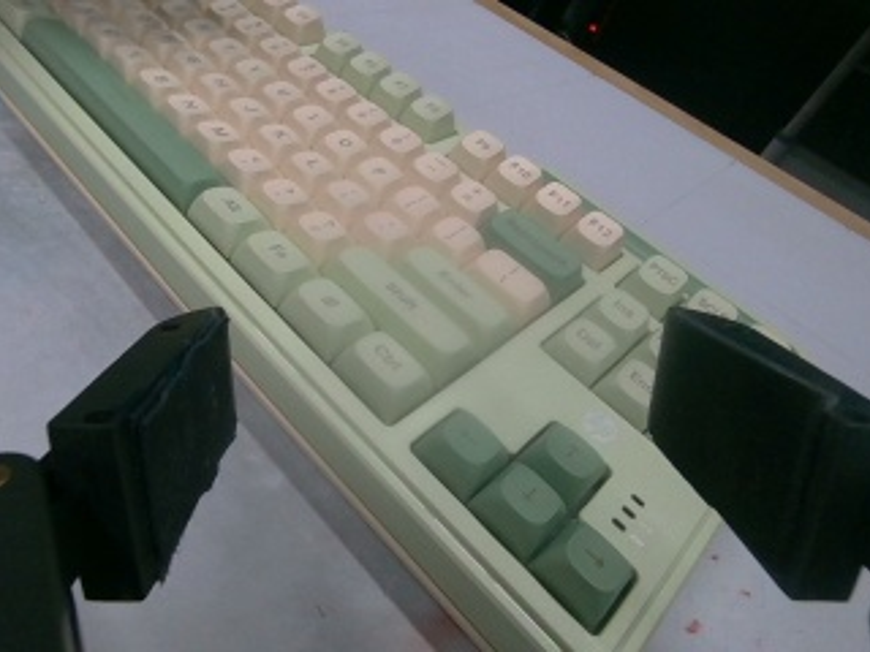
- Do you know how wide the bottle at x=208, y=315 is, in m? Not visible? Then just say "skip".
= skip
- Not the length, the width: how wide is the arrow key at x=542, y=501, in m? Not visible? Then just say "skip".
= 0.017
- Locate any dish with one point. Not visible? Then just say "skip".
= skip
